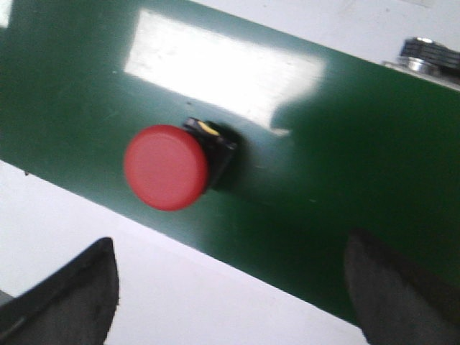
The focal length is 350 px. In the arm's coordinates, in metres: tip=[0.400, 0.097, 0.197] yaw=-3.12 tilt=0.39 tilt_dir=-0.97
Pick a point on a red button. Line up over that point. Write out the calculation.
Red button: at (165, 159)
Going straight down, the gripper lands at: (270, 207)
Gap right in the image ~ -0.033 m
Gap up in the image ~ 0.034 m
Image right, in the arm's axes = (cos(yaw), sin(yaw)) = (cos(-3.12), sin(-3.12)) = (-1.000, -0.022)
Image up, in the arm's axes = (-sin(yaw), cos(yaw)) = (0.022, -1.000)
Move = gap right * image right + gap up * image up = -0.033 * (-1.000, -0.022) + 0.034 * (0.022, -1.000) = (0.034, -0.033) m
New position = tip + move = (0.400, 0.097) + (0.034, -0.033) = (0.434, 0.064) m
Length of the move = sqrt(0.034**2 + (-0.033)**2) = 0.047 m
Lined up to begin with (within 0.02 m)? 0.047 >= 0.02, so no
